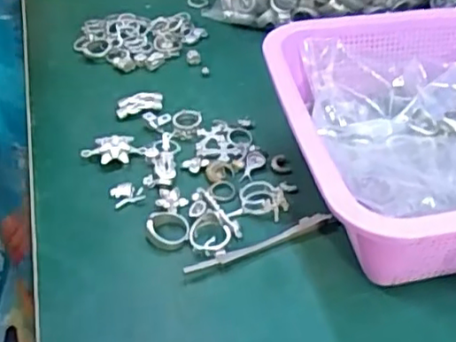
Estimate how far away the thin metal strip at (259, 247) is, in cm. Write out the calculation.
Edges: (187, 276), (331, 215)
Actual size: about 9.9 cm
Size in the image = sqrt((331 - 187)^2 + (276 - 215)^2) = 156 px
Focal length: about 620 px
Distance from the camera = focal length * actual size / size in the image = 620 * 9.9 / 156 = 39.3 cm
